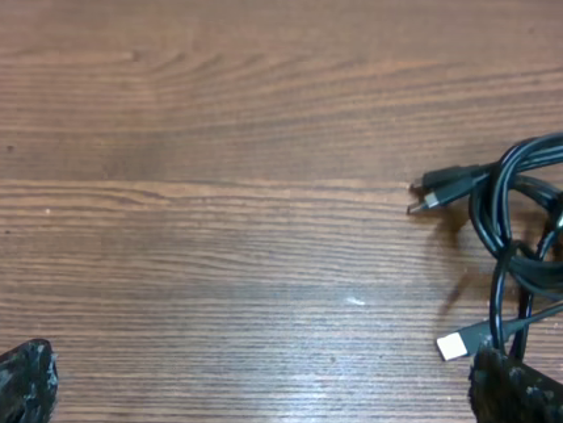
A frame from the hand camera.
### The spot at x=183, y=277 — depth?
24.6 cm.

### Who is nearer to the camera, the spot at x=278, y=334 or the spot at x=155, y=65?
The spot at x=278, y=334.

### Is the distance from the camera to the spot at x=457, y=171 smaller than the distance from the camera to the spot at x=84, y=378?
No.

### For my depth test, please say which of the spot at x=22, y=365 and the spot at x=381, y=151 is the farther object.
The spot at x=381, y=151.

### Could you work out the distance between the spot at x=22, y=365 and the spot at x=381, y=151?
26.2 cm.

